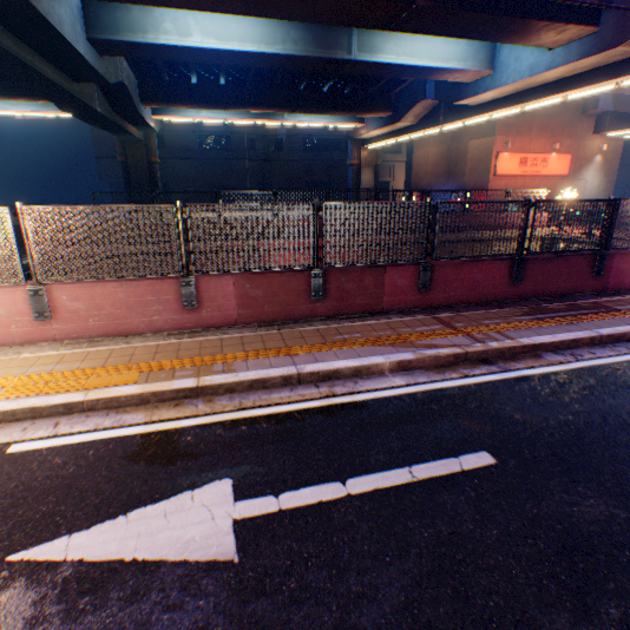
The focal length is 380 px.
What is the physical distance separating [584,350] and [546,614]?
523 cm

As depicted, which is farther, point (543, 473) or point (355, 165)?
point (355, 165)

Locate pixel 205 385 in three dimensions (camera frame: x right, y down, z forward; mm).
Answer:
(-1474, 943, 5145)

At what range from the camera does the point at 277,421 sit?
4680 millimetres

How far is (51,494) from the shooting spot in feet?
11.8

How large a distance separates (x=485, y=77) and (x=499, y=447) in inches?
808

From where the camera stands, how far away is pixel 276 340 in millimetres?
6575

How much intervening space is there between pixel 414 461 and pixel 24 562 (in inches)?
136

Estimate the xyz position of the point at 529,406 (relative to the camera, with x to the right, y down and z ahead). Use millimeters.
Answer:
(2804, 1191, 4960)

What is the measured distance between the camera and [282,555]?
3.01 meters

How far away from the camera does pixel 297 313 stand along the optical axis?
7.43 metres

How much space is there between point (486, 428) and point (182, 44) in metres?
17.2

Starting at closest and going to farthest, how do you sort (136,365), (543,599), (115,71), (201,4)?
(543,599)
(136,365)
(201,4)
(115,71)

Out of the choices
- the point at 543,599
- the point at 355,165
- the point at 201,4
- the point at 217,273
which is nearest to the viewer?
the point at 543,599

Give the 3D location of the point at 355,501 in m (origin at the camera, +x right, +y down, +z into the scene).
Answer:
(0.37, 1.71, 3.50)

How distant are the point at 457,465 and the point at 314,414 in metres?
1.74

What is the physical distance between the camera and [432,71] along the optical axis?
58.3ft

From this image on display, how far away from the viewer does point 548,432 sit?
14.6 feet

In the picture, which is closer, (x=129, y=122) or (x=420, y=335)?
(x=420, y=335)

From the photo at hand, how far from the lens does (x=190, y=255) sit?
54.6ft

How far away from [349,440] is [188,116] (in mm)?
32315

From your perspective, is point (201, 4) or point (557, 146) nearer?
point (201, 4)

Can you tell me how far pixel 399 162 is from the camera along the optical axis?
5087 centimetres
